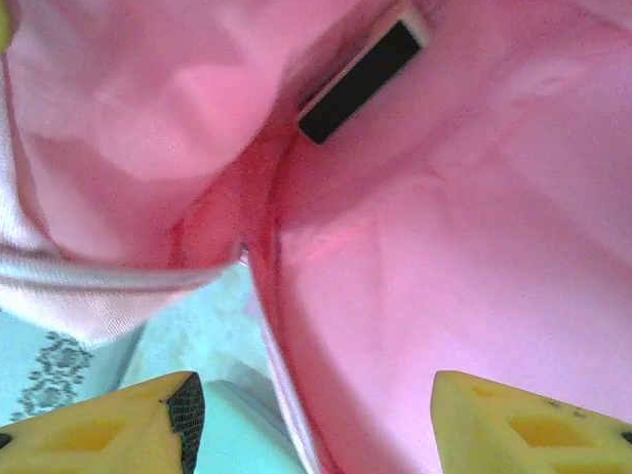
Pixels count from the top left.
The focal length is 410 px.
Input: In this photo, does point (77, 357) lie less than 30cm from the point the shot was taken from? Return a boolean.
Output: false
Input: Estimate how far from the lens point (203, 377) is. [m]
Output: 0.453m
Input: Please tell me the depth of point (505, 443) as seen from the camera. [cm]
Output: 6.1cm
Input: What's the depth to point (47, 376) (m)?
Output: 0.563m
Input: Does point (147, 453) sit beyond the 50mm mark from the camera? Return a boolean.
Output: true
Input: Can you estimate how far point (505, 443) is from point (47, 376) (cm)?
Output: 66.9cm
